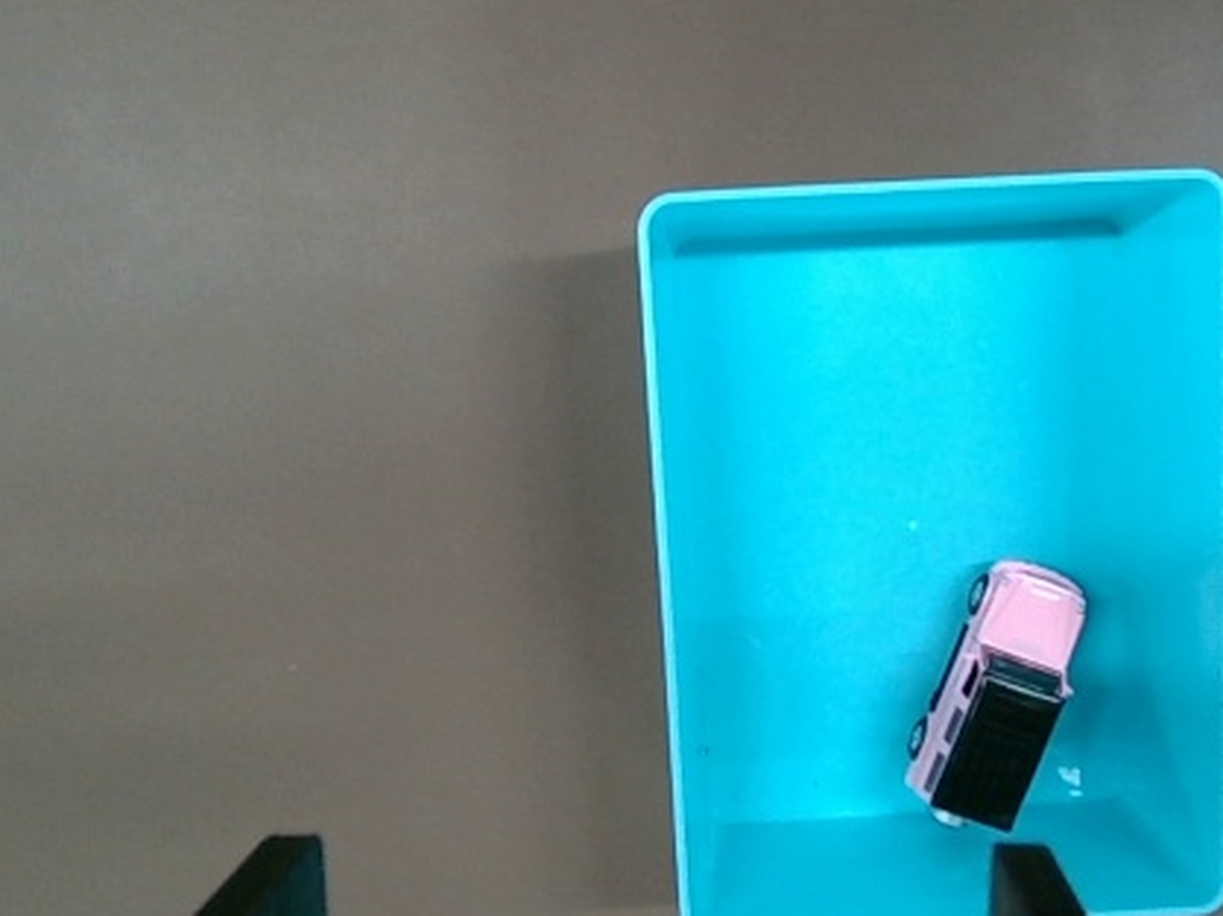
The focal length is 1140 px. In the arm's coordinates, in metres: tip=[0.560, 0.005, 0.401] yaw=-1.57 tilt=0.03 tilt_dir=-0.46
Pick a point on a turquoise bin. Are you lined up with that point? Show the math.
Turquoise bin: at (917, 384)
Where the gripper would land: (702, 510)
Offset right in the image ~ 0.106 m
Offset up in the image ~ 0.059 m
Image right, in the arm's axes = (cos(yaw), sin(yaw)) = (cos(-1.57), sin(-1.57)) = (0.001, -1.000)
Image up, in the arm's axes = (-sin(yaw), cos(yaw)) = (1.000, 0.001)
Move = offset right * image right + offset up * image up = 0.106 * (0.001, -1.000) + 0.059 * (1.000, 0.001) = (0.059, -0.106) m
Target = tip + move = (0.560, 0.005) + (0.059, -0.106) = (0.619, -0.101) m
Length of the move = sqrt(0.059**2 + (-0.106)**2) = 0.121 m
Lined up (within 0.02 m)? 0.121 >= 0.02, so no
